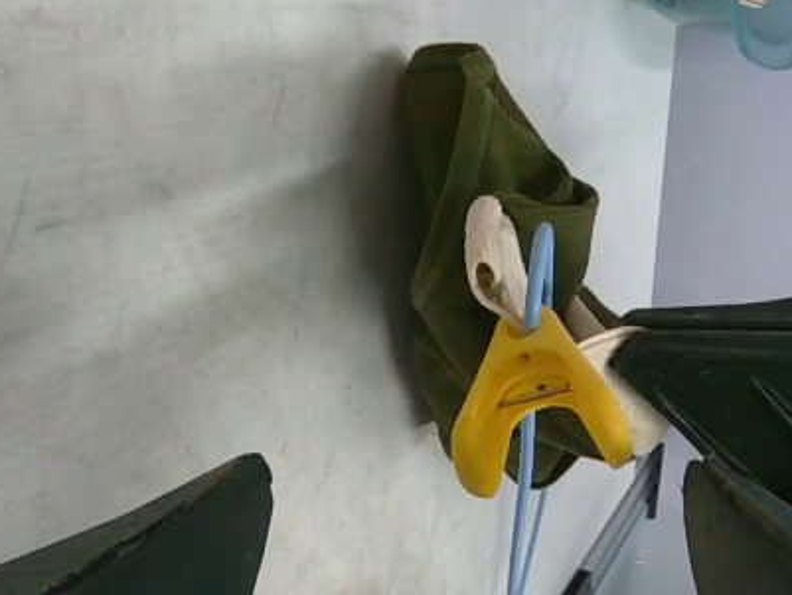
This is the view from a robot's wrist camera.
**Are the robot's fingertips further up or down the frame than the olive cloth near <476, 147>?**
Down.

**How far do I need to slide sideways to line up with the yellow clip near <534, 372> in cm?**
1.1 cm right.

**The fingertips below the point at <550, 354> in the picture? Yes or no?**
Yes.

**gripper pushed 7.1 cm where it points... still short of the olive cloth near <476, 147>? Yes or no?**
Yes.

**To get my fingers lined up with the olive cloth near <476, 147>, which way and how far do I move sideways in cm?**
0.5 cm left.

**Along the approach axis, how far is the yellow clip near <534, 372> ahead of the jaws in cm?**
Approximately 2.9 cm.

